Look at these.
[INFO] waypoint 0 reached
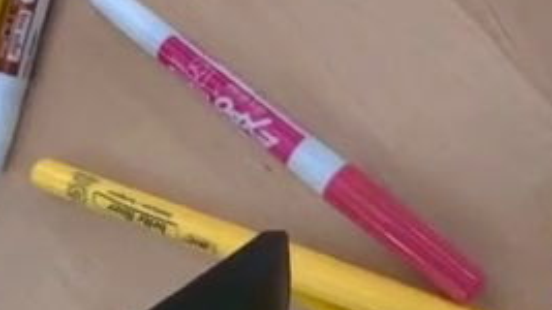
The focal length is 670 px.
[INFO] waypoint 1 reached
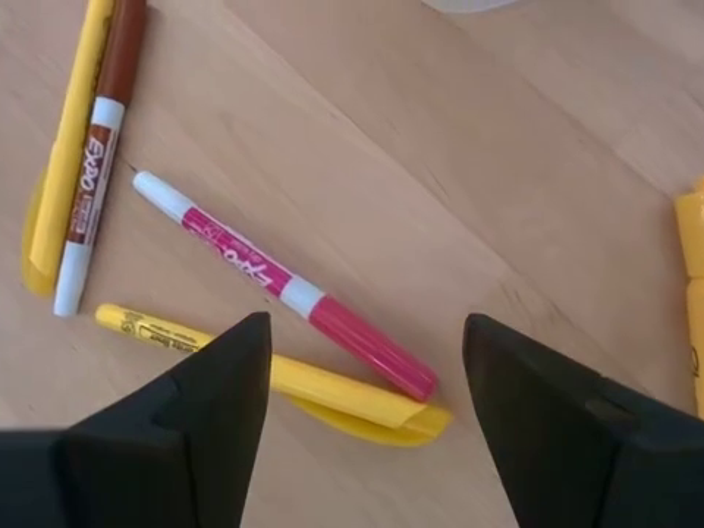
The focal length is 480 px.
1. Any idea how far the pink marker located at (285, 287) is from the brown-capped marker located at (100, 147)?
3.8 in
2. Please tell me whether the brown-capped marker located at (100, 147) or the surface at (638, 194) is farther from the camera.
the brown-capped marker located at (100, 147)
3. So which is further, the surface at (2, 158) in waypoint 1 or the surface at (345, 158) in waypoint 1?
the surface at (2, 158) in waypoint 1
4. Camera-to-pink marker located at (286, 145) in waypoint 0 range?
7.0 in
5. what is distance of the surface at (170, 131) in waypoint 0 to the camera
7.8 in
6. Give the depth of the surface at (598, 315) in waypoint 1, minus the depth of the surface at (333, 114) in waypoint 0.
-1.3 in
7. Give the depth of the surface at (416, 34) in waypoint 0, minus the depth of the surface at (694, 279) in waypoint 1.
1.5 in
